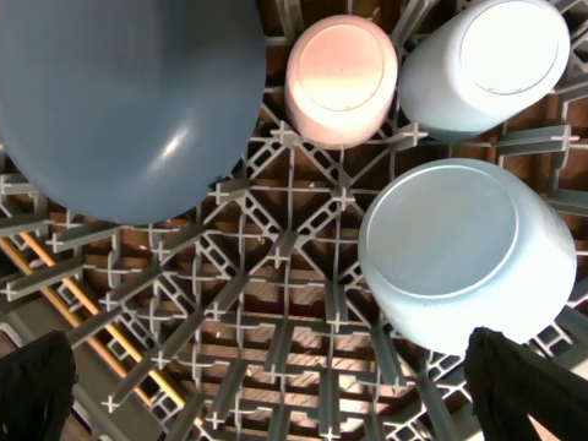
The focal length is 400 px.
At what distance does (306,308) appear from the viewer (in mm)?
334

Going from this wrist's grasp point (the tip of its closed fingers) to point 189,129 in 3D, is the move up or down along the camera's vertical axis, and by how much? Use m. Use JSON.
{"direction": "up", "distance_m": 0.086}

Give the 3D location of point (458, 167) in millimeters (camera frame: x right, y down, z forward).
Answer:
(94, -31, 237)

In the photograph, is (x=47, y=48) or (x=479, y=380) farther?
(x=47, y=48)

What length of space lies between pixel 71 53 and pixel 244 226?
17.1 cm

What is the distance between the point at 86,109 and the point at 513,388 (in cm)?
23.6

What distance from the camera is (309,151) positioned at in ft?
1.012

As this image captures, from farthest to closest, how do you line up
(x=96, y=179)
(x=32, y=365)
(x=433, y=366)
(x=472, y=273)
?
(x=433, y=366)
(x=96, y=179)
(x=472, y=273)
(x=32, y=365)

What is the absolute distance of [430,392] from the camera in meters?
0.304

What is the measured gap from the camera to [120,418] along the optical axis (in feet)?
1.047

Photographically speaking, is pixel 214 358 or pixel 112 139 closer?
pixel 112 139

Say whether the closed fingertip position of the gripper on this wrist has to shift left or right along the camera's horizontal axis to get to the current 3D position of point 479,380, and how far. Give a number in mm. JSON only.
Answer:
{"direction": "right", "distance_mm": 50}

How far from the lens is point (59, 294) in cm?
34.1

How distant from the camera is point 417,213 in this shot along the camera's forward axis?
0.780ft

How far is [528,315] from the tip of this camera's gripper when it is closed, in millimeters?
163

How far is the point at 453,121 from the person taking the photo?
245 millimetres

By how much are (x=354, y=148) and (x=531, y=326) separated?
0.164 m

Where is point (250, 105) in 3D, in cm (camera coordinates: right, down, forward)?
(-2.6, -6.8, 23.5)

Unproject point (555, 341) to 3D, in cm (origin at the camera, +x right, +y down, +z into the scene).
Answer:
(19.3, 9.0, 31.0)

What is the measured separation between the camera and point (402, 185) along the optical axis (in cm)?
25.3

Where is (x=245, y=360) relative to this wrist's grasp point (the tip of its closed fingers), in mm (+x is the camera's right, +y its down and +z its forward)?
(-34, 87, 248)

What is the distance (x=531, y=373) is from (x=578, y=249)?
284 millimetres

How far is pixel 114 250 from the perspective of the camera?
0.331 m

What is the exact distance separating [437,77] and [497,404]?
0.587 feet

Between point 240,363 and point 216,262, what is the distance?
0.090 m

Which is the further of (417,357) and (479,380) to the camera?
(417,357)

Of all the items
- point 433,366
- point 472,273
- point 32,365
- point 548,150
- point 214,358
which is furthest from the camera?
point 214,358
